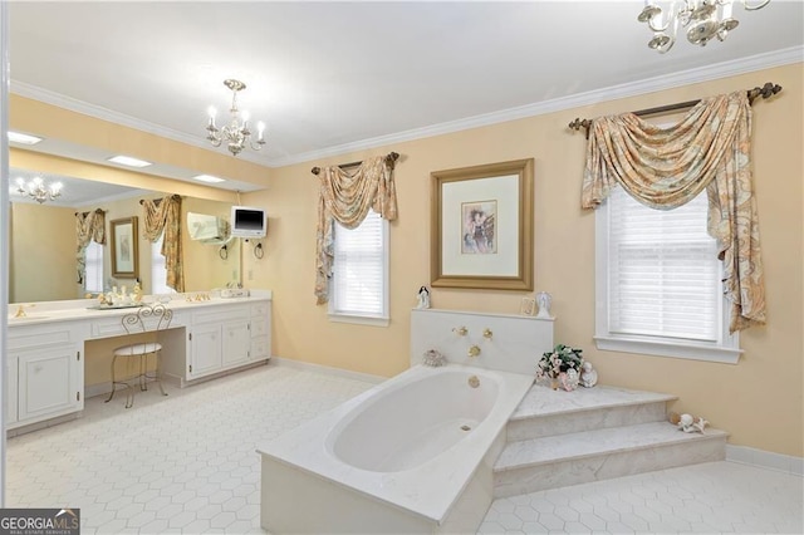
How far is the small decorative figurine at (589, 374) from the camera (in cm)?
283.4
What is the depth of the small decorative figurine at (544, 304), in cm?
299.8
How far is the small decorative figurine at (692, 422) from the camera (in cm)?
245.1
